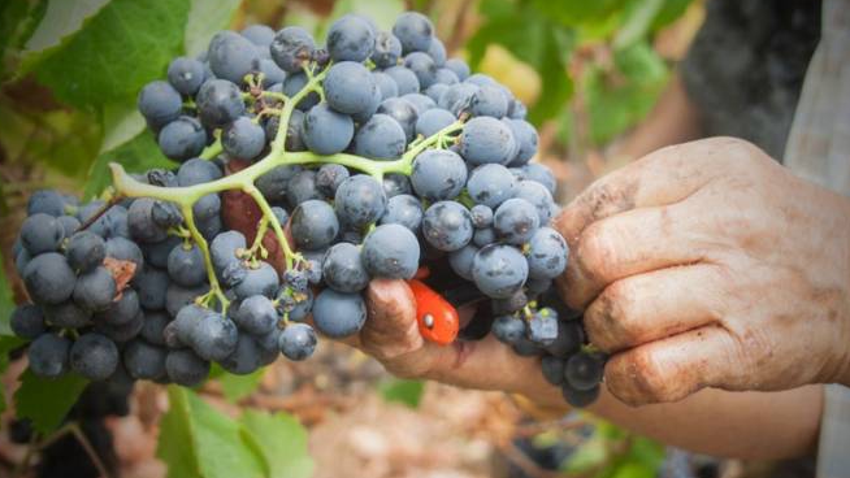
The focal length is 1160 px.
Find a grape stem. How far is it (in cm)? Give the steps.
Location: (264, 166)
Opposite edges: (116, 198), (464, 120)
Apparent size = sqrt((464 - 116)^2 + (198 - 120)^2) = 357 px
Physical size: about 10.0 cm
Depth = focal length * physical size / apparent size = 1160 * 10.0 / 357 = 32.5 cm
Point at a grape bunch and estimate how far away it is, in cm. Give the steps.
Location: (303, 209)
Opposite edges: (17, 261), (542, 168)
Apparent size = sqrt((542 - 17)^2 + (261 - 168)^2) = 533 px
Physical size: about 15.2 cm
Depth = focal length * physical size / apparent size = 1160 * 15.2 / 533 = 33.1 cm
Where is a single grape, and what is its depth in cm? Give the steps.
Location: (499, 270)
Opposite edges: (472, 266), (527, 273)
Apparent size = sqrt((527 - 472)^2 + (273 - 266)^2) = 55 px
Physical size: about 1.5 cm
Depth = focal length * physical size / apparent size = 1160 * 1.5 / 55 = 31.6 cm
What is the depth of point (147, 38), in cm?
38.9
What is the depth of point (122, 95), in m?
0.39
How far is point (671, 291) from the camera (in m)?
0.34
